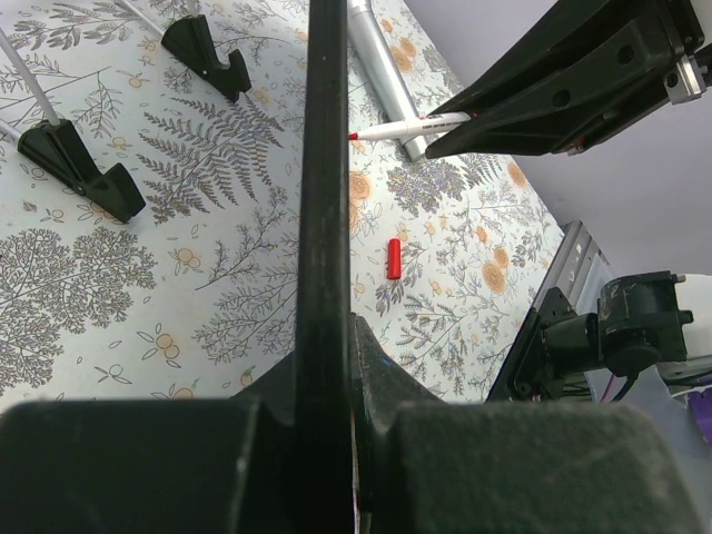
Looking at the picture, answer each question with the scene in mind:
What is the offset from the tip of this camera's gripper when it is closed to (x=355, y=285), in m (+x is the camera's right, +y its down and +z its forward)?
(0.008, -0.006, 0.228)

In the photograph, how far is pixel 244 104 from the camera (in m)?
0.375

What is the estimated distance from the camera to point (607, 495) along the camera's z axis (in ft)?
0.096

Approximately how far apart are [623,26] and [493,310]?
13.05 inches

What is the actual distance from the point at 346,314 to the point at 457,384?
37.7 centimetres

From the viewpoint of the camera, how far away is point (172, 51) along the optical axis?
1.126 ft

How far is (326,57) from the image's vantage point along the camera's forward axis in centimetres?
7.7

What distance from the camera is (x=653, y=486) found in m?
0.030

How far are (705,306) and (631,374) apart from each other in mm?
96

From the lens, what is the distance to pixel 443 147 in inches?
10.20

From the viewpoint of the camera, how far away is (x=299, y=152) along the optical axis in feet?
1.292

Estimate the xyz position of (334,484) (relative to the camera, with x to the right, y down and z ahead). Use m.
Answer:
(-0.002, 0.030, 0.061)

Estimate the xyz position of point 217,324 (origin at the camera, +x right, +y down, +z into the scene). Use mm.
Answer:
(-87, 36, 292)

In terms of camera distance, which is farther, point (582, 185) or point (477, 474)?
point (582, 185)

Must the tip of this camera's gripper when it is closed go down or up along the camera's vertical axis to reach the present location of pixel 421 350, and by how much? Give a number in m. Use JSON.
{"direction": "down", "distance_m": 0.055}

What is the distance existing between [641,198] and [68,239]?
0.728 meters

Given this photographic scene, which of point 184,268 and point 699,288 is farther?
point 699,288

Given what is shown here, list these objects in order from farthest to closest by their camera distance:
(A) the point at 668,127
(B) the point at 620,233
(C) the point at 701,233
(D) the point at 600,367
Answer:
(B) the point at 620,233 → (C) the point at 701,233 → (A) the point at 668,127 → (D) the point at 600,367

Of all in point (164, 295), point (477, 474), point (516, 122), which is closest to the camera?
point (477, 474)

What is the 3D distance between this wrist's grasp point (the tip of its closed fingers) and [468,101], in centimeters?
16.3

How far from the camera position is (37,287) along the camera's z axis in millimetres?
238

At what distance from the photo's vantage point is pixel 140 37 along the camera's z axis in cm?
33.6

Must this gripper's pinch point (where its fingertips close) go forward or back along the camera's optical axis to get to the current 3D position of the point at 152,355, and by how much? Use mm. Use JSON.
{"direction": "forward", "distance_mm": 112}

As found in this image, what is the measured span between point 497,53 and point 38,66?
0.596 metres

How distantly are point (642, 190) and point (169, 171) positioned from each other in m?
0.658

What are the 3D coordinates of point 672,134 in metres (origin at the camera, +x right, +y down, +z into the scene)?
(0.442, -0.186, 0.586)

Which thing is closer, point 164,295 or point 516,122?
point 516,122
